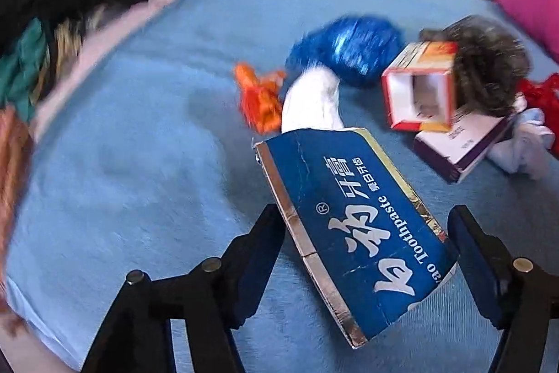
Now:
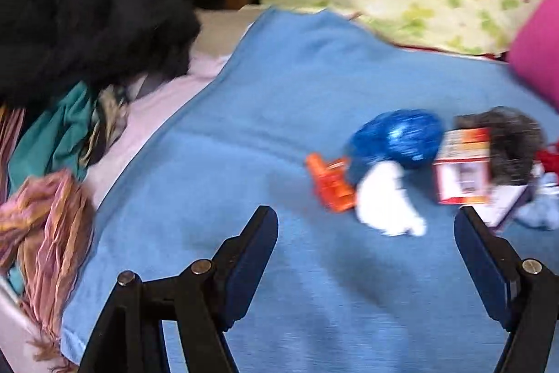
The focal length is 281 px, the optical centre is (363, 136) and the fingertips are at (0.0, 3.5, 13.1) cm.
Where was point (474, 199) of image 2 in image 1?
[433, 126]
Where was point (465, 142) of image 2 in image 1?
[426, 55]
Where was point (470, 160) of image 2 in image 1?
[428, 71]
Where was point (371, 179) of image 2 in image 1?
[297, 88]
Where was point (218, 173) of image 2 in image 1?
[148, 94]
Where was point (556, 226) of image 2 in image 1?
[540, 176]
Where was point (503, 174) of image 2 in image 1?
[474, 99]
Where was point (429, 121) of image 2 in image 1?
[383, 28]
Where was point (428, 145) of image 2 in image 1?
[379, 55]
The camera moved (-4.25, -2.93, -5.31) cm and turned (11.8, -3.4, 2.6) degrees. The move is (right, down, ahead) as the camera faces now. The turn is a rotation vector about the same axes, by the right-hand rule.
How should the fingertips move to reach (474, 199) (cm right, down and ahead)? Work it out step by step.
In image 1: (433, 126)
Lens distortion: too large to triangulate
Estimated depth ~ 24.9 cm
Right of the camera ~ 10.5 cm
Down from the camera ~ 6.0 cm
Offset = (right, down, depth) - fingertips = (10.5, 6.0, 24.9) - (0.0, 3.5, 13.1) = (10.5, 2.5, 11.8) cm
Would closing now pinch that exact spot? no
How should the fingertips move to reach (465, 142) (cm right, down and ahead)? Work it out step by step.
In image 1: (426, 55)
Lens distortion: too large to triangulate
Estimated depth ~ 27.4 cm
Right of the camera ~ 10.4 cm
Down from the camera ~ 0.7 cm
Offset = (right, down, depth) - fingertips = (10.4, 0.7, 27.4) - (0.0, 3.5, 13.1) = (10.4, -2.8, 14.3) cm
Would closing now pinch that exact spot? no
